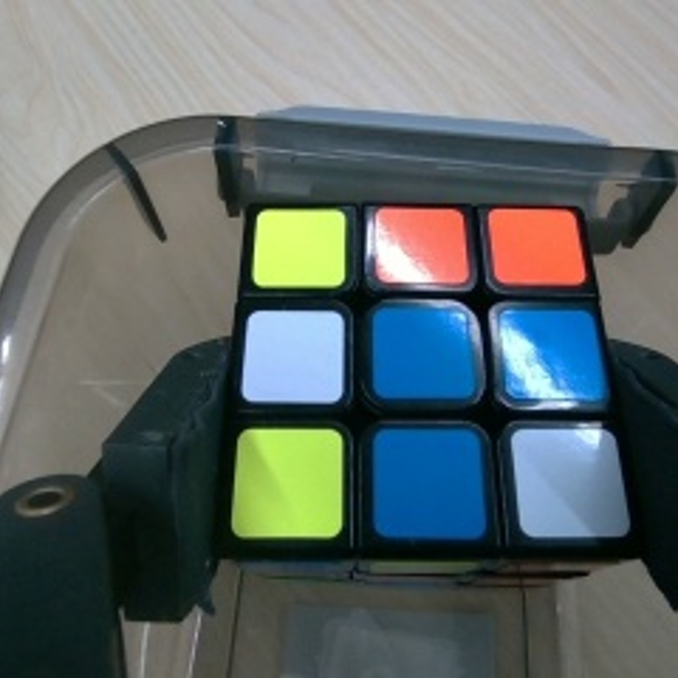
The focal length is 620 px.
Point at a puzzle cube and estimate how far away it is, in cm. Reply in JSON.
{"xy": [422, 371], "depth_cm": 9.0}
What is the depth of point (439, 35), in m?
0.32
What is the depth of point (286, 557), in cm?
8.0
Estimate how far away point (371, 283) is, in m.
0.10
